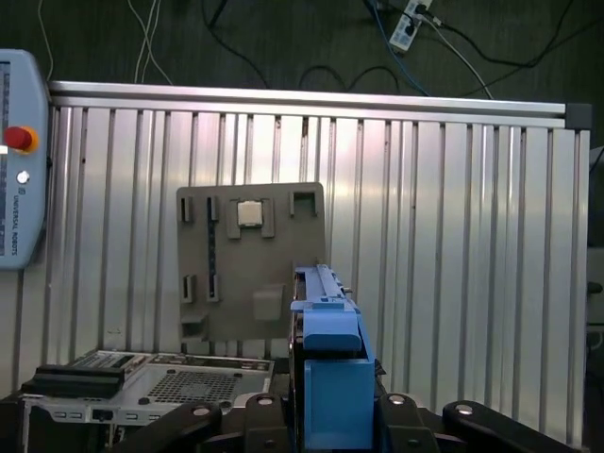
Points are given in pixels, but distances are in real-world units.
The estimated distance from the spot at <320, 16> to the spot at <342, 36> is 11.1 cm.
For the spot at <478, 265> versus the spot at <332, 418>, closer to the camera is the spot at <332, 418>.
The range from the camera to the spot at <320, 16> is 139.1 cm.
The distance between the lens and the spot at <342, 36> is 139.1 cm.
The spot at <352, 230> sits 53.9 cm from the camera.
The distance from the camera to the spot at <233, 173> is 53.9 cm.
